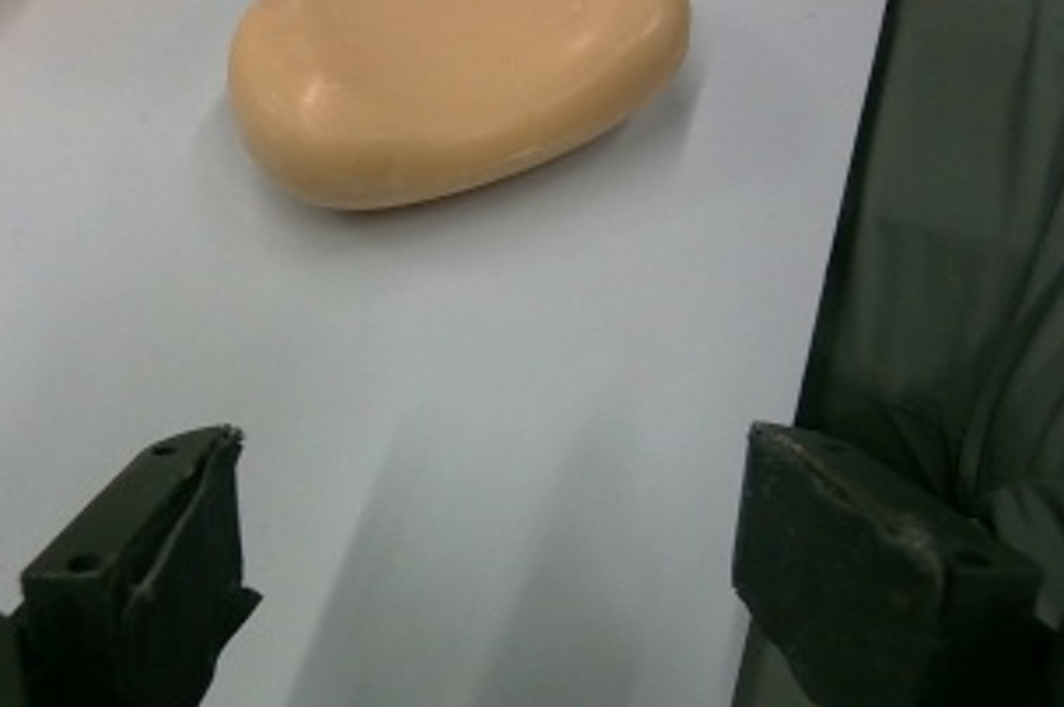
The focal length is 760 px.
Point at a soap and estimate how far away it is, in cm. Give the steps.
Pixel: (460, 89)
Edges: (232, 103), (645, 103)
Size in pixels = 645 − 232 = 413 px
Real size ≈ 8.1 cm
Depth = focal length × real size ÷ size in pixels = 760 × 8.1 ÷ 413 = 14.9 cm
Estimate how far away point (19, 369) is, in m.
0.154
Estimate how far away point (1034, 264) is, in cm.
21.7
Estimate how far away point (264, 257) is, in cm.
15.8
